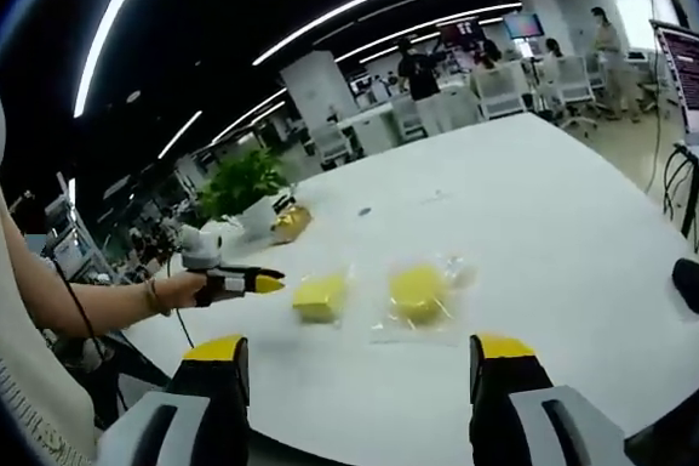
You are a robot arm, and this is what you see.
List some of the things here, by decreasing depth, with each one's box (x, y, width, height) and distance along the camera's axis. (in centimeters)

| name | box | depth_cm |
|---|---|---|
| white office chair | [309, 124, 44, 40] | 353.6 |
| white office chair | [391, 95, 35, 47] | 300.2 |
| white office chair | [442, 85, 38, 44] | 268.3 |
| white office chair | [472, 62, 55, 58] | 215.2 |
| green potted plant | [199, 150, 89, 85] | 84.4 |
| yellow sponge | [293, 273, 52, 50] | 42.2 |
| yellow sponge | [390, 265, 56, 59] | 35.1 |
| clear plastic bag | [371, 256, 104, 89] | 34.3 |

